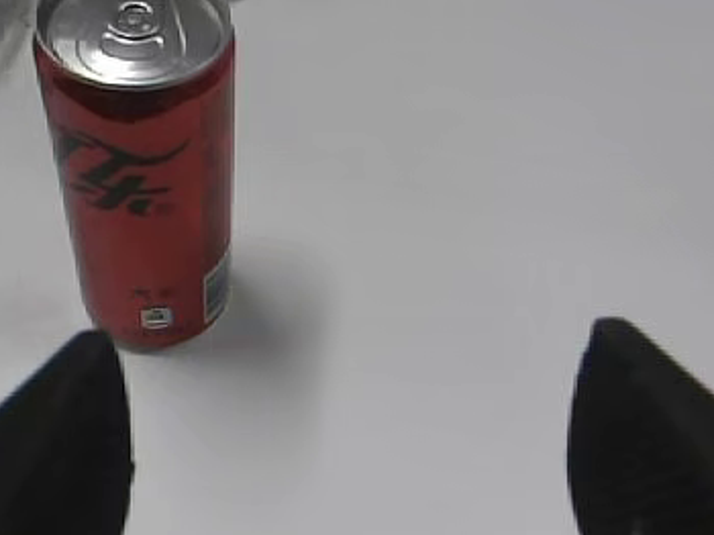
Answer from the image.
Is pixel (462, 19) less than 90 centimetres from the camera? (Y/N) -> Y
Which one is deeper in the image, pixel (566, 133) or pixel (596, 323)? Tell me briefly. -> Farther: pixel (566, 133)
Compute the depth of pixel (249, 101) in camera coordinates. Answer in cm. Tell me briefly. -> Roughly 46.2 centimetres from the viewpoint.
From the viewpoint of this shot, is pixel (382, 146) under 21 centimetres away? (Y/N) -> N
